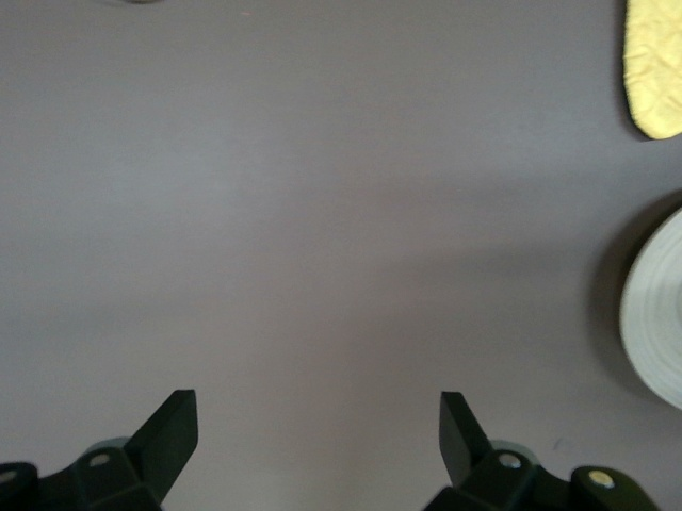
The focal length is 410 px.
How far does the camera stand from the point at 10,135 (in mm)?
493

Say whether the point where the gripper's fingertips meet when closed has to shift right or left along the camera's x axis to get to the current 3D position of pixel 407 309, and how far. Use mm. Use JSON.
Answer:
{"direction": "right", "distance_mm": 91}

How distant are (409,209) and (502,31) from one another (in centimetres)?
22.8

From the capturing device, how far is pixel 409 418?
560 millimetres

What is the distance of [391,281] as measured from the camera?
52.4 centimetres

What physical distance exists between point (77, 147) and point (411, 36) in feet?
1.376

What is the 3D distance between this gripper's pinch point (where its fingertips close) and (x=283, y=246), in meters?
0.365

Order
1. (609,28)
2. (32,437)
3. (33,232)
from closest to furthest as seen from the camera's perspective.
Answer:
(609,28) < (33,232) < (32,437)

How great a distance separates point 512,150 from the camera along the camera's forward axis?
1.626 feet

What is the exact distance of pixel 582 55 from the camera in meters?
0.475

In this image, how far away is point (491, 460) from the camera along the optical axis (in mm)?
106

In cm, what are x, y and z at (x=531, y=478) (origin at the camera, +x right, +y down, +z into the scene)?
(4.5, 5.3, 9.9)

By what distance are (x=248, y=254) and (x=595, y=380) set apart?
489 millimetres

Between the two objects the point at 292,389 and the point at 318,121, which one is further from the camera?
the point at 292,389

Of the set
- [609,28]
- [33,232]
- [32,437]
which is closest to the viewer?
[609,28]

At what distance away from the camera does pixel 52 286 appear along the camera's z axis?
0.527m

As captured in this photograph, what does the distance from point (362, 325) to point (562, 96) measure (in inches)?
14.42

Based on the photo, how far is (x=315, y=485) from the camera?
22.81 inches

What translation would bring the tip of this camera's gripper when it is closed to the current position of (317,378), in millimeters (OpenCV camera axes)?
(-26, 95, 384)

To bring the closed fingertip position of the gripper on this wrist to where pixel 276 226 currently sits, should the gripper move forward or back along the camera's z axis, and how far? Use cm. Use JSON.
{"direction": "forward", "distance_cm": 34.6}

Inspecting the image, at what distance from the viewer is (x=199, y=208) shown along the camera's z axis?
50.7 cm

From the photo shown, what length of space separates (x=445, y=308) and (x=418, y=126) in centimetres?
22.9

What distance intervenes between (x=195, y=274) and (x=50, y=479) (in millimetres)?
434

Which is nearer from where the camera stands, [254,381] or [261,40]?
[261,40]

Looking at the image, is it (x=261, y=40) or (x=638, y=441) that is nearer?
(x=261, y=40)

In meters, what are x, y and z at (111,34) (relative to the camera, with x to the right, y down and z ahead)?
(-0.269, -0.261, 0.472)

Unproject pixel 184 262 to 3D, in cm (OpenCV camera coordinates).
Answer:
(-20.1, 0.3, 52.0)
